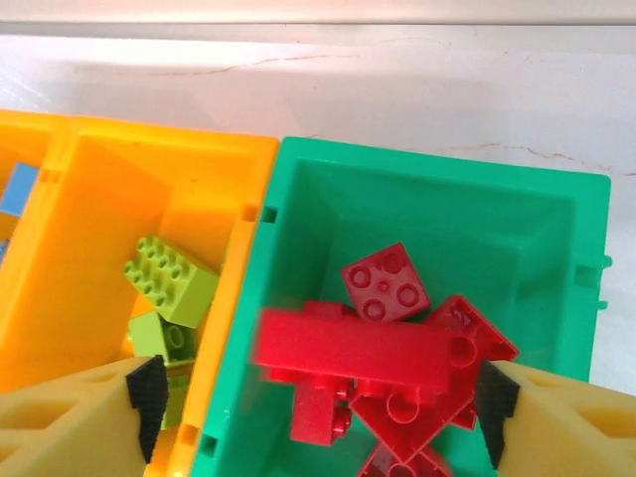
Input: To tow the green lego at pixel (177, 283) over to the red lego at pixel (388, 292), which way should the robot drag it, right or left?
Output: right
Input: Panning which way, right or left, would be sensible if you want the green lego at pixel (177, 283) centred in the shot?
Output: left
